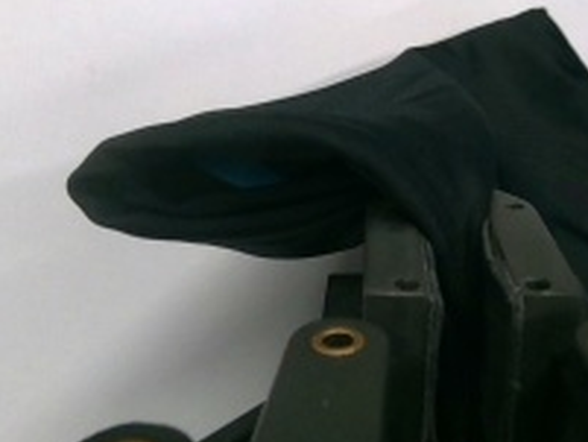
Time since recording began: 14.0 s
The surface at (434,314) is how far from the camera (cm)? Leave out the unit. 7.6
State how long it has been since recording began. 14.0 s
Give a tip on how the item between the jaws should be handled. Keep a firm but gentle grip on the fabric and move it slowly so that it doesn't slip or snag.
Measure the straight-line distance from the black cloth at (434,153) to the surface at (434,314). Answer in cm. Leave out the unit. 3.9
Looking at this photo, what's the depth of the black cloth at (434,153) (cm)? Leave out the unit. 10.6
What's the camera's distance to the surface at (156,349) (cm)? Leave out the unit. 18.5
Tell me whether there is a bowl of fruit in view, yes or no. No, there is no bowl of fruit in view.
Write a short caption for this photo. Dark fabric held in a gripper
